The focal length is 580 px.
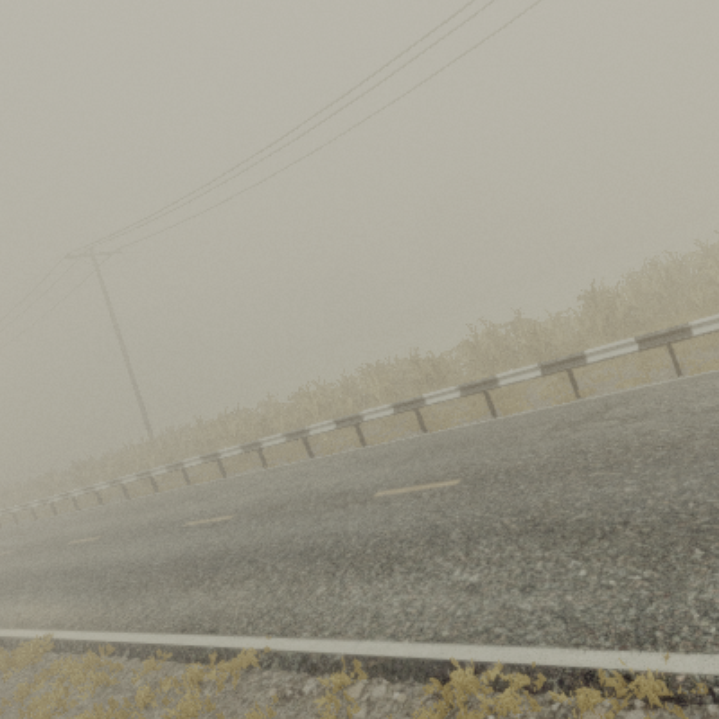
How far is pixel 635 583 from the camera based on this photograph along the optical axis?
5029 mm

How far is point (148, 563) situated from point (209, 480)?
790cm

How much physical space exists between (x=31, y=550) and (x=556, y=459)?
17.2m

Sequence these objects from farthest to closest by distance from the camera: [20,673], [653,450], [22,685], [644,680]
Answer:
[20,673] → [22,685] → [653,450] → [644,680]

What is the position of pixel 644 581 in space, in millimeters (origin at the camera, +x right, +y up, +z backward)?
(2520, -1955, -4999)

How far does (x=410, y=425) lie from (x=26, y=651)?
9.56 meters

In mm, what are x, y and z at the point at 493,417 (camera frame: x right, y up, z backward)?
(3137, -1354, -13214)

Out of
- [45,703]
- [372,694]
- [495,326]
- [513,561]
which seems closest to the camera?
[372,694]

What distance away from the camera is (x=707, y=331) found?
10020mm

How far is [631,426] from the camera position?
849cm

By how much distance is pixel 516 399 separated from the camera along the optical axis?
46.5 feet

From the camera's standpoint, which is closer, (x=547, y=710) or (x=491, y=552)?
(x=547, y=710)

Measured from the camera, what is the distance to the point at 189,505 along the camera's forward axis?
630 inches

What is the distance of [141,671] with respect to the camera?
313 inches

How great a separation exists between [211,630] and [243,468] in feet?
39.7

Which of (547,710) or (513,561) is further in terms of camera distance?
(513,561)

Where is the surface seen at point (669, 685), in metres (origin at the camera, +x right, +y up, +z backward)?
(2.18, -2.28, -3.99)

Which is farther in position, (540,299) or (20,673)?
(540,299)

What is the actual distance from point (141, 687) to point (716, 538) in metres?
6.47

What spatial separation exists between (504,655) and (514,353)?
1456 centimetres
